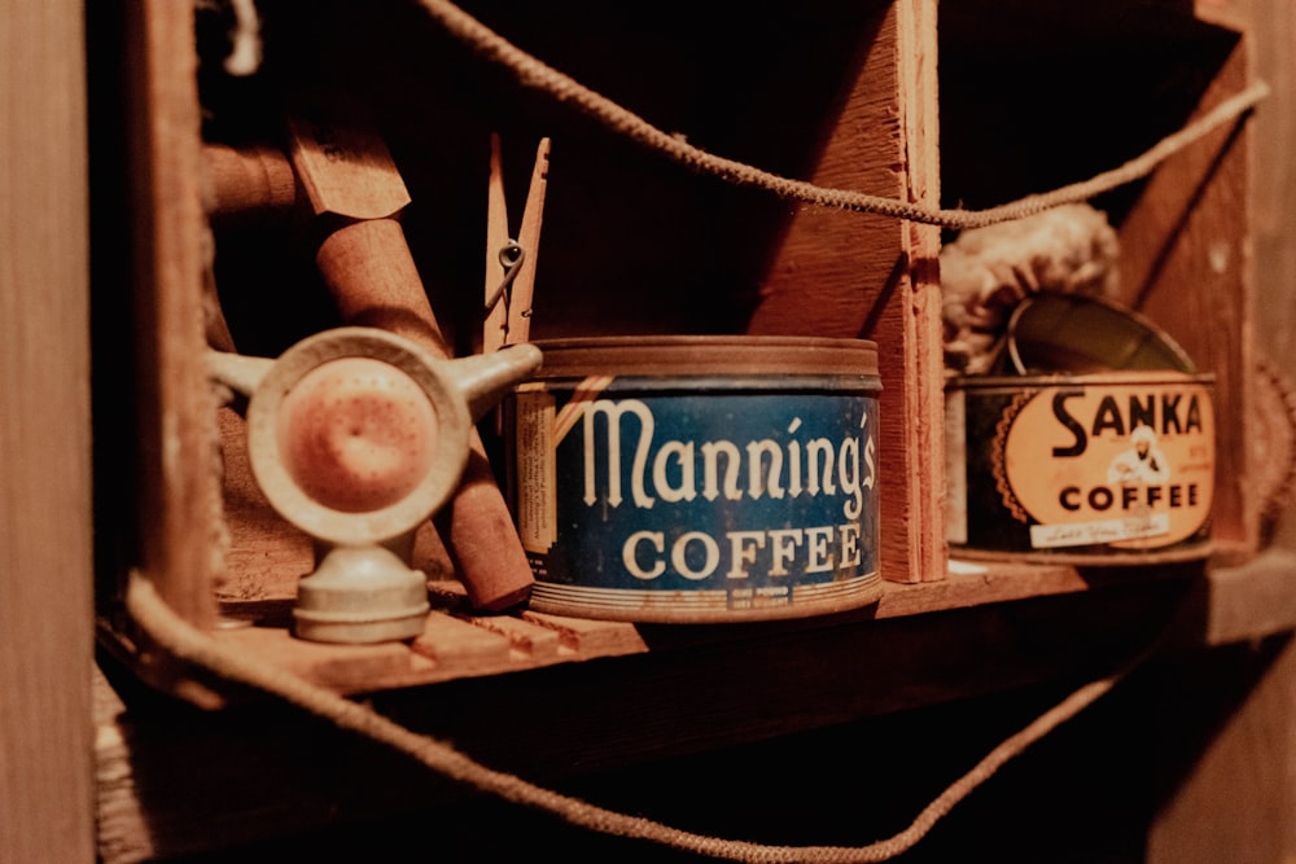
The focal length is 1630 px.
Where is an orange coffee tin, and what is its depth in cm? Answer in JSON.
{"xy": [1080, 466], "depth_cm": 73.1}
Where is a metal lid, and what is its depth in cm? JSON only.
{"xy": [1087, 338], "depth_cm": 79.9}
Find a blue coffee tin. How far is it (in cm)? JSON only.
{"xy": [700, 478], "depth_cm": 59.6}
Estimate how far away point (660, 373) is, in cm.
59.9
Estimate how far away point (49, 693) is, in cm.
54.8
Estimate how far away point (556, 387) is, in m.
0.617
